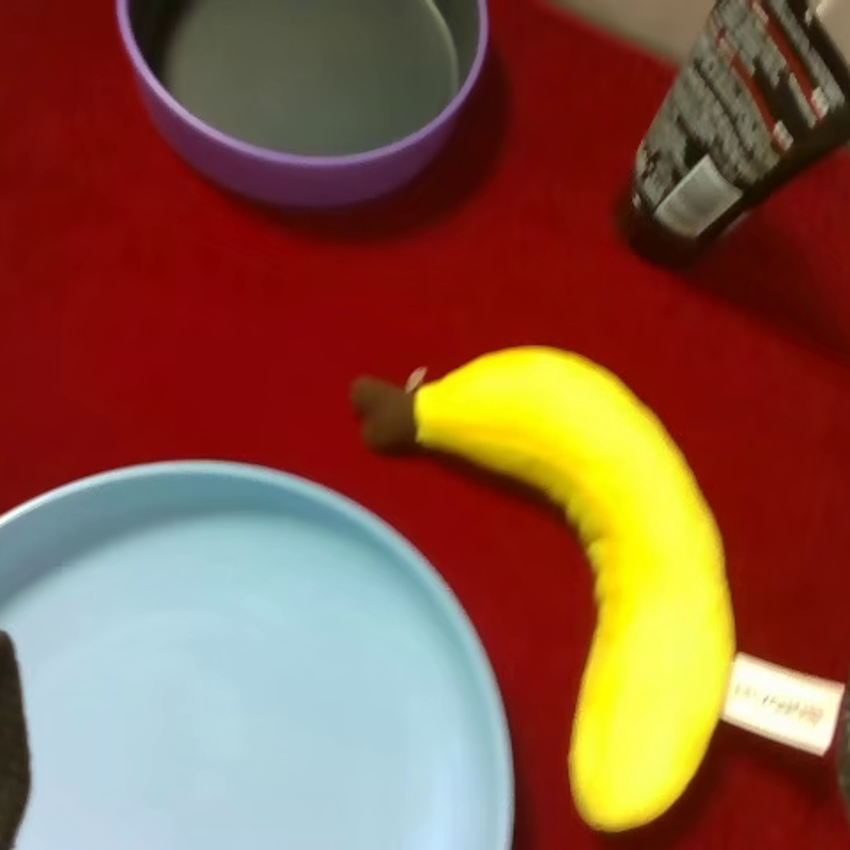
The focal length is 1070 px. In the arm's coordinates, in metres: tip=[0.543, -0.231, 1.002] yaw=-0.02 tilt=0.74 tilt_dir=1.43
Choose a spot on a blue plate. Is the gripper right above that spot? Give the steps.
Blue plate: at (254, 673)
Where the gripper would land: (301, 768)
Offset right in the image: about -0.018 m
Offset up in the image: about 0.031 m
Image right, in the arm's axes = (cos(yaw), sin(yaw)) = (cos(-0.02), sin(-0.02)) = (1.000, -0.020)
Image up, in the arm's axes = (-sin(yaw), cos(yaw)) = (0.020, 1.000)
Move = offset right * image right + offset up * image up = -0.018 * (1.000, -0.020) + 0.031 * (0.020, 1.000) = (-0.017, 0.031) m
New position = tip + move = (0.543, -0.231) + (-0.017, 0.031) = (0.526, -0.200) m
Distance to move = sqrt((-0.017)^2 + 0.031^2) = 0.035 m
Lined up (within 0.02 m)? 0.035 >= 0.02, so no
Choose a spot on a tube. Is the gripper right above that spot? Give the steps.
Tube: at (765, 98)
Where the gripper would land: (301, 768)
Offset right in the image: about 0.145 m
Offset up in the image: about 0.215 m
Image right, in the arm's axes = (cos(yaw), sin(yaw)) = (cos(-0.02), sin(-0.02)) = (1.000, -0.020)
Image up, in the arm's axes = (-sin(yaw), cos(yaw)) = (0.020, 1.000)
Move = offset right * image right + offset up * image up = 0.145 * (1.000, -0.020) + 0.215 * (0.020, 1.000) = (0.149, 0.212) m
New position = tip + move = (0.543, -0.231) + (0.149, 0.212) = (0.692, -0.019) m
Distance to move = sqrt(0.149^2 + 0.212^2) = 0.259 m
Lined up (within 0.02 m)? 0.259 >= 0.02, so no
